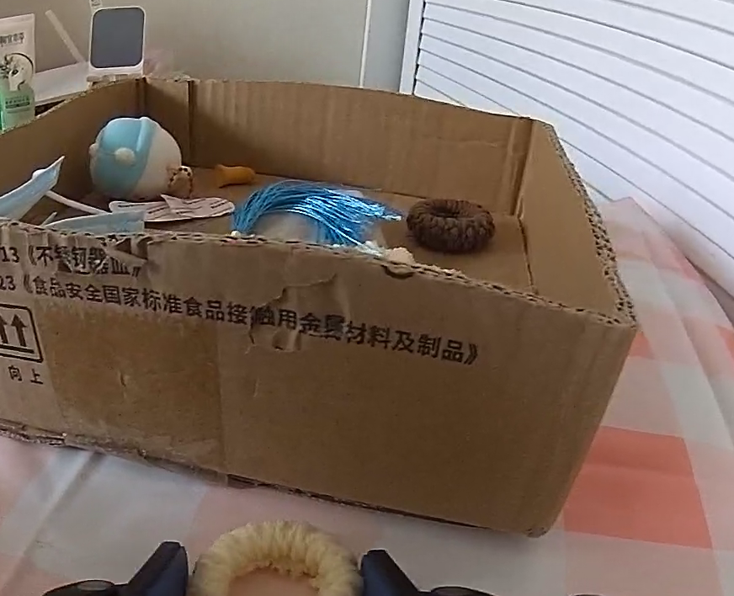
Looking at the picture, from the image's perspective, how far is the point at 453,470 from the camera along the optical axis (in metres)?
0.16

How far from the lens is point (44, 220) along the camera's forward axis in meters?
0.29

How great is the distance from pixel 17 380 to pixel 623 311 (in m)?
0.17

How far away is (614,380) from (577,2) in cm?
52.7

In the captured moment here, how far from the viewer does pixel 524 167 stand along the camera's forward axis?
36.4 centimetres

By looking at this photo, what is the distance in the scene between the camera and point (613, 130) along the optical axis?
1.688ft

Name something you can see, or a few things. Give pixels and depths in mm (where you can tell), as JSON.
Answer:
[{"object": "brown hair ring", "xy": [453, 223]}, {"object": "blue tassel", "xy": [321, 214], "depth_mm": 269}, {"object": "white slatted screen", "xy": [674, 50], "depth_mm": 427}, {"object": "cardboard box", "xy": [211, 378], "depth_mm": 159}]

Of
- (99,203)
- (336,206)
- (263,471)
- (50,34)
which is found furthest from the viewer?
(50,34)

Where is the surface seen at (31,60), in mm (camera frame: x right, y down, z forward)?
(-358, -286, 601)

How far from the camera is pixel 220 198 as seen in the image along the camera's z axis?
13.57 inches

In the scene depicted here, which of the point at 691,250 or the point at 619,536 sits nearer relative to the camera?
the point at 619,536

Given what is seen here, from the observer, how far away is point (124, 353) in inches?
6.29

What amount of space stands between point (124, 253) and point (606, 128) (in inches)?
19.34

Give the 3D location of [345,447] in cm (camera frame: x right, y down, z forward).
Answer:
(-0.5, 3.9, 16.4)

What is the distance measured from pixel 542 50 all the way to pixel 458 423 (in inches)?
22.34

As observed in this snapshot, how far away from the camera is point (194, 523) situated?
0.17 meters

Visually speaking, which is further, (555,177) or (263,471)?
(555,177)

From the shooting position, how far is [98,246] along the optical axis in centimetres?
14.6
